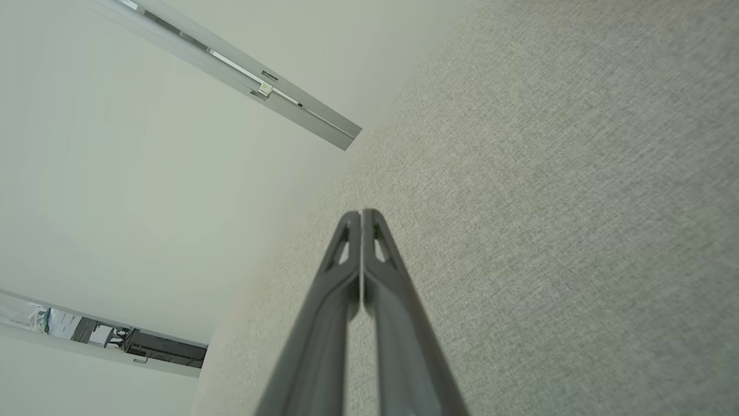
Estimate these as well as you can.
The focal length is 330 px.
I need the actual distance from pixel (105, 198) to pixel (295, 61), not the on-screen one. Use cm. 63.0
In this picture, how far from the camera is pixel (105, 198)? Use cm. 83.1
Tell which is farther away: pixel (631, 387) or pixel (132, 80). pixel (132, 80)
How do pixel (564, 26) and pixel (119, 289) compare, which is closer to the camera? pixel (564, 26)
Can you tell how far pixel (295, 61) is from the camera? Use cm. 68.2
Looking at this photo, what's the depth of pixel (391, 162)? Use cm. 32.1
